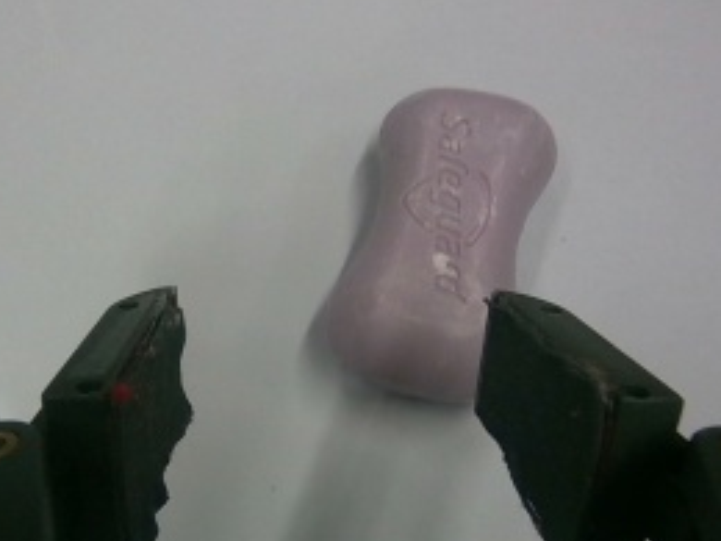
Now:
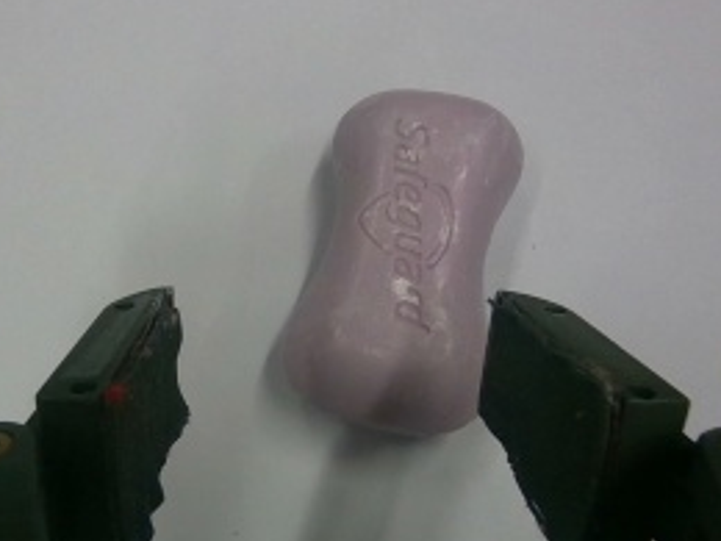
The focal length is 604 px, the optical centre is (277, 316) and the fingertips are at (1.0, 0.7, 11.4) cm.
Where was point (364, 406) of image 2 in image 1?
[402, 370]
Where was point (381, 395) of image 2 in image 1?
[418, 360]
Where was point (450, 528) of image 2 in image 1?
[476, 493]
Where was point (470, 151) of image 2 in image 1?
[508, 143]
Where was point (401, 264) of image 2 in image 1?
[441, 241]
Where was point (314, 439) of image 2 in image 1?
[353, 402]
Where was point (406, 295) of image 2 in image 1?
[445, 269]
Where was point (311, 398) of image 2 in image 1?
[351, 362]
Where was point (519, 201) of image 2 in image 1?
[552, 194]
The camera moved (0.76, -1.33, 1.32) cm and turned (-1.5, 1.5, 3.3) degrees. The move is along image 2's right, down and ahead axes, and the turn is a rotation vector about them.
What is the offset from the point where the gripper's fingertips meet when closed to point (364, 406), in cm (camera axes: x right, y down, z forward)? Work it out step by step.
Match in image 1: (402, 370)
Lens distortion: small
Corrected for the turn = (402, 370) rotated by (1.5, -1.5, -3.3) degrees = (388, 347)
Shift in y = 347 - 406 = -59 px
Pixels from centre = 347 - 316 = 31 px
Depth = (focal length * move down - pixels from centre * move ahead) / shift = (604 * (-1.33) - 31 * 1.32) / (-59) = (-803.32 - 40.92) / (-59) = -844.24 / (-59) = 14.3 cm
Right of the camera = (x - centre x) * depth / focal length = (364 - 277) * 14.3 / 604 = 2.1 cm
Down from the camera = (y - centre y) * depth / focal length = (406 - 316) * 14.3 / 604 = 2.1 cm
Offset = (right, down, depth) - fingertips = (2.1, 2.1, 14.3) - (1.0, 0.7, 11.4) = (1.1, 1.4, 2.9) cm
Is that point where the fingertips would close? no
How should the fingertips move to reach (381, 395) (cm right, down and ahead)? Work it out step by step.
Match in image 1: (418, 360)
Lens distortion: small
Corrected for the turn = (418, 360) rotated by (1.5, -1.5, -3.3) degrees = (403, 336)
Shift in y = 336 - 395 = -59 px
Pixels from centre = 336 - 316 = 20 px
Depth = (focal length * move down - pixels from centre * move ahead) / shift = (604 * (-1.33) - 20 * 1.32) / (-59) = (-803.32 - 26.4) / (-59) = -829.72 / (-59) = 14.1 cm
Right of the camera = (x - centre x) * depth / focal length = (381 - 277) * 14.1 / 604 = 2.4 cm
Down from the camera = (y - centre y) * depth / focal length = (395 - 316) * 14.1 / 604 = 1.8 cm
Offset = (right, down, depth) - fingertips = (2.4, 1.8, 14.1) - (1.0, 0.7, 11.4) = (1.4, 1.1, 2.7) cm
Is that point where the fingertips would close? no
